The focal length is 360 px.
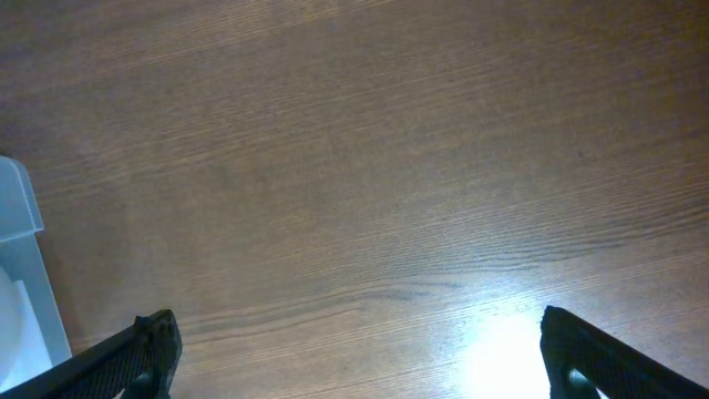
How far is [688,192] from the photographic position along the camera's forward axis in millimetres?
338

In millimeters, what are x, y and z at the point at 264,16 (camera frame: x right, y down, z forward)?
(-80, -167, 328)

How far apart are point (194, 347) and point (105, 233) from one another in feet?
0.455

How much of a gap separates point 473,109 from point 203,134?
0.830 ft

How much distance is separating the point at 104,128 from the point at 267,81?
16.0cm

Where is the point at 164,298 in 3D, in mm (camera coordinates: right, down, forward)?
(-180, 97, 345)

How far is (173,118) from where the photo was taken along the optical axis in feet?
1.096

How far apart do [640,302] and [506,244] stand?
0.144 metres

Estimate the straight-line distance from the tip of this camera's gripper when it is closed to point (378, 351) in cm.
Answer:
27.9

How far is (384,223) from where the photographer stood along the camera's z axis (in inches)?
13.38

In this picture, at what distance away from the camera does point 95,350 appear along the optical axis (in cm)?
7.2

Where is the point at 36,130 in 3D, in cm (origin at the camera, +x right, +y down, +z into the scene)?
(-29.7, -6.4, 33.5)

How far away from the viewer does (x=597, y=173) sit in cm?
33.7

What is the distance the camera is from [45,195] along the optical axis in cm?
33.8

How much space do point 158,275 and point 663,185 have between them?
48.8 cm

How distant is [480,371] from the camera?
34.9 centimetres

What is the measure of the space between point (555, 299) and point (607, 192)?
0.373 feet

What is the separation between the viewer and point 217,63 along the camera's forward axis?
0.331 m

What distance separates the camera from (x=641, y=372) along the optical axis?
6.4 cm

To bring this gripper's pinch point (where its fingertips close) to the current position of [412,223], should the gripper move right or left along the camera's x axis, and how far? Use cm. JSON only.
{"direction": "right", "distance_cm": 5.8}

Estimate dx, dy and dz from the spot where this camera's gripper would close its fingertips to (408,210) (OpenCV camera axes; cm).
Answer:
(5.4, -2.4, 24.4)

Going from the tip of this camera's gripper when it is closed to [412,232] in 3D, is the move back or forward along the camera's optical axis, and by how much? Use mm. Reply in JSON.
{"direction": "forward", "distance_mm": 246}
